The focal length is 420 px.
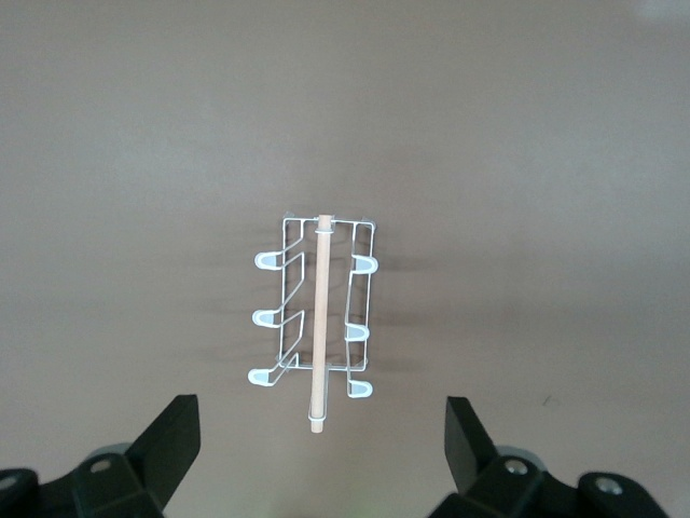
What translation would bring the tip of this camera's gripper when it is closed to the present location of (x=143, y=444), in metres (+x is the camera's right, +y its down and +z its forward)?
(-0.046, -0.012, -0.049)

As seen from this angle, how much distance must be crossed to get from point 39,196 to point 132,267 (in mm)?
166

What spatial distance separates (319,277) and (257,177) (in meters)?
0.24

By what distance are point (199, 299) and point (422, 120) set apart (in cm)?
42.4

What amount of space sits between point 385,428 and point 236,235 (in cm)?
38.5

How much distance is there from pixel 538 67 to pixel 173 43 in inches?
20.40

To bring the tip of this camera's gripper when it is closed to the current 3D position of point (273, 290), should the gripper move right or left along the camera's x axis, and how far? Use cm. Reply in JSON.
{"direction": "left", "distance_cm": 10.4}

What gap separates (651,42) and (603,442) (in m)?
0.61

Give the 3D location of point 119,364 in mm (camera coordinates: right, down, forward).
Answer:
(-360, 158, 651)

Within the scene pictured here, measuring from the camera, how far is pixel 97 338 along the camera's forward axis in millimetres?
644

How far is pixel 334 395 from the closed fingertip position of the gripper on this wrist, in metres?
0.52

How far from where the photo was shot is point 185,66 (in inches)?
23.10

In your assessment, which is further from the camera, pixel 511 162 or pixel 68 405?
pixel 68 405

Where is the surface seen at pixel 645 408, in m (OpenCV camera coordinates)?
(0.480, 0.234, 0.669)

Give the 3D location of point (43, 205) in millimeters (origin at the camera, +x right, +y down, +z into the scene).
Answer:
(-451, -86, 612)

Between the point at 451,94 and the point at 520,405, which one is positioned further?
the point at 520,405

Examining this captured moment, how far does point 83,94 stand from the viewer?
59.0 centimetres

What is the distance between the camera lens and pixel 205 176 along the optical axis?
2.000 feet

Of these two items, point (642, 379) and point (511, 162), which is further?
point (642, 379)

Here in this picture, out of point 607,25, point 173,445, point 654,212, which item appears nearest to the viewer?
point 173,445

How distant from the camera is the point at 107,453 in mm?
108

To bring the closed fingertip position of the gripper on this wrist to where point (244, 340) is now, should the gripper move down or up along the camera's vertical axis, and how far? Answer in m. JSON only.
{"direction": "down", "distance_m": 0.057}

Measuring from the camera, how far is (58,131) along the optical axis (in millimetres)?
597

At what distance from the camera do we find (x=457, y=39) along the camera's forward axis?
58.4cm

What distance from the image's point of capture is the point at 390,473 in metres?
0.68

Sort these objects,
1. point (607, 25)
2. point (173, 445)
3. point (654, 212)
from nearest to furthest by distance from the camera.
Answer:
point (173, 445) → point (607, 25) → point (654, 212)

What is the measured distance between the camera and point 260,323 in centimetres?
48.4
